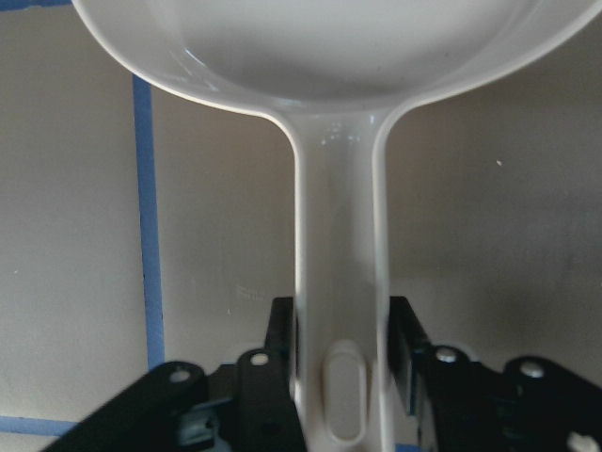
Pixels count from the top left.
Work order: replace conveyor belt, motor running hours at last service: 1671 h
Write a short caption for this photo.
White spoon in a black gripper
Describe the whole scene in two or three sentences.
A shiny white utensil shaped like a large spoon is held upright in the frame, with its wide end at the top and its handle between two black gripper fingers. Behind it is a plain grey-brown surface with small specks. Blue strips that look like tape run along the left side and parts of the top and bottom.
What's the distance to pixel (566, 61) from the camera position in inches?
About 8.0 inches.
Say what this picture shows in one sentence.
A black gripper holds a glossy white spoon-like utensil above a grey surface marked with blue lines.
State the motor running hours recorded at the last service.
1671 h
How far back from the lens is pixel (113, 106) in inches?
I'd say 9.1 inches.
What's the as-the-crow-flies distance from the handle at (341, 236) to pixel (566, 61) in inches?
I get 5.6 inches.
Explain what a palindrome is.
A palindrome is a word or phrase that reads the same forwards and backwards, such as "level".
